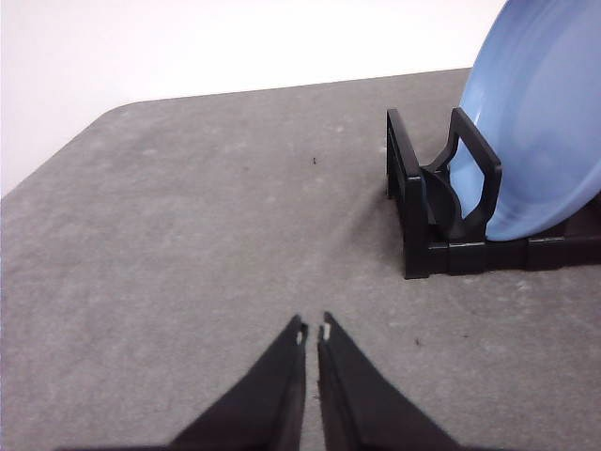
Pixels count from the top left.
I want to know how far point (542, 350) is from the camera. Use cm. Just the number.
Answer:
23.7
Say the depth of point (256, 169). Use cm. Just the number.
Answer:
46.1
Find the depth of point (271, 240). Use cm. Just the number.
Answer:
35.2
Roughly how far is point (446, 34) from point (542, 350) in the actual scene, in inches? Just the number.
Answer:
21.7
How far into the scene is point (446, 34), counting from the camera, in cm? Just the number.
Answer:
65.0
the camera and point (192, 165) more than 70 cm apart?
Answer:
Nope
